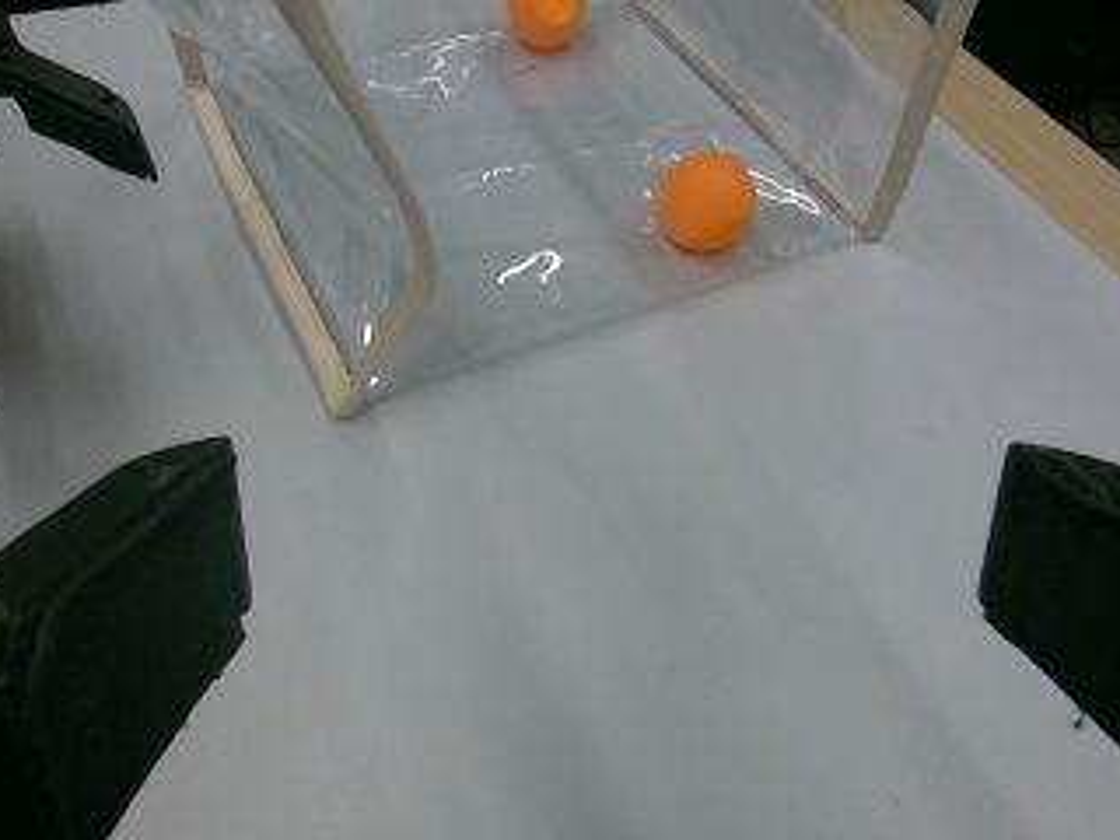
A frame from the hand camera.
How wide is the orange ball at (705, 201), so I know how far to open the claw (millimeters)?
Approx. 38 mm
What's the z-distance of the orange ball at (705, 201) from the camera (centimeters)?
Approx. 30.2 cm
